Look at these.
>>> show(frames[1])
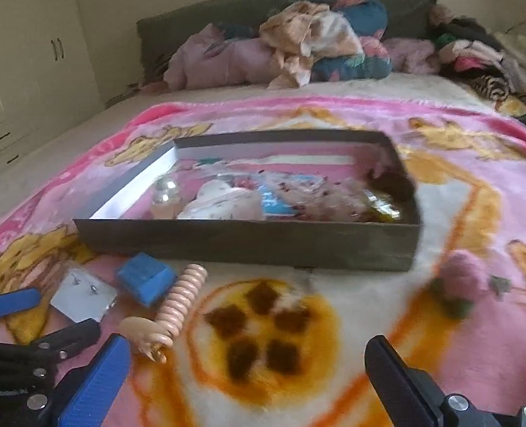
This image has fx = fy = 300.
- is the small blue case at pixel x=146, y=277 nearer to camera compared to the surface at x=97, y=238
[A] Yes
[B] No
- A
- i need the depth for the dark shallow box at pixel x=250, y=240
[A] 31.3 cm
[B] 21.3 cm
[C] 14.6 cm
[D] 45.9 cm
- B
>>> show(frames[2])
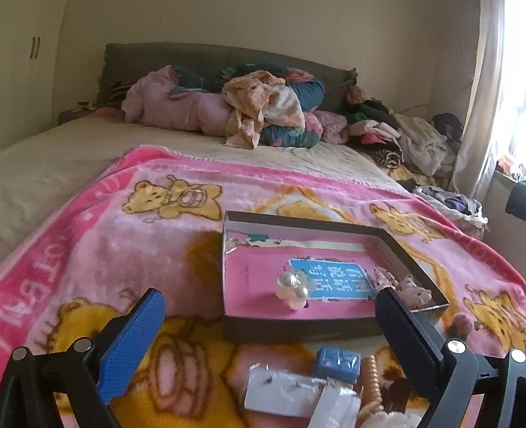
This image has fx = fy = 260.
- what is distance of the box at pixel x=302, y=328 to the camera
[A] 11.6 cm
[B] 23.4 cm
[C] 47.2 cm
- B
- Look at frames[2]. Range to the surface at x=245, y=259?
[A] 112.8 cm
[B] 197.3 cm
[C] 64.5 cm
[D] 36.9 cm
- D
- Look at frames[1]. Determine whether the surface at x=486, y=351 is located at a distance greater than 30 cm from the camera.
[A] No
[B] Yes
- A
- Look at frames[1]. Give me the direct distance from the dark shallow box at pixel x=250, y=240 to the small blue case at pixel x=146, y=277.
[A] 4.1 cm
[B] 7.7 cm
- B
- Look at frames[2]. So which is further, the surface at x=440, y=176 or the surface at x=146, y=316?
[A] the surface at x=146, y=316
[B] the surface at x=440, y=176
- B
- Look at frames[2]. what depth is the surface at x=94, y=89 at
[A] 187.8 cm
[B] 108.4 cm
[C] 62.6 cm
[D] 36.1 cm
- A
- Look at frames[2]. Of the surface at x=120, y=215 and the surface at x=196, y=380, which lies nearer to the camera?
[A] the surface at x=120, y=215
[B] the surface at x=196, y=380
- B
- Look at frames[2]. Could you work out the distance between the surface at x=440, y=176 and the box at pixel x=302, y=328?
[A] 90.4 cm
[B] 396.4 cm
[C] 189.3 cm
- C
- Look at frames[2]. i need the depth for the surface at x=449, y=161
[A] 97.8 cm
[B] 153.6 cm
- B
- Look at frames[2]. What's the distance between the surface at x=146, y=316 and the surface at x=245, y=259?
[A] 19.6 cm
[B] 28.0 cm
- B
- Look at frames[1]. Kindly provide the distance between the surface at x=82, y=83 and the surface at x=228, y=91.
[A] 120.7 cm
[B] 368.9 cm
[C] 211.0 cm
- C
